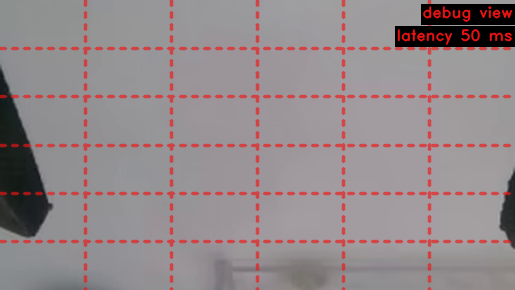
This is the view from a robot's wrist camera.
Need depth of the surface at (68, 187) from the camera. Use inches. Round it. 14 inches
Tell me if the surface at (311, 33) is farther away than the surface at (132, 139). no
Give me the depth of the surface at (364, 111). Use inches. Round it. 12 inches
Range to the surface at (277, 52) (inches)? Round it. 11 inches
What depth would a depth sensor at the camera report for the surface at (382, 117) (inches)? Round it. 12 inches
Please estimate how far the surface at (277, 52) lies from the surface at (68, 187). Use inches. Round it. 6 inches
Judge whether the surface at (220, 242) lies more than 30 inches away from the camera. no
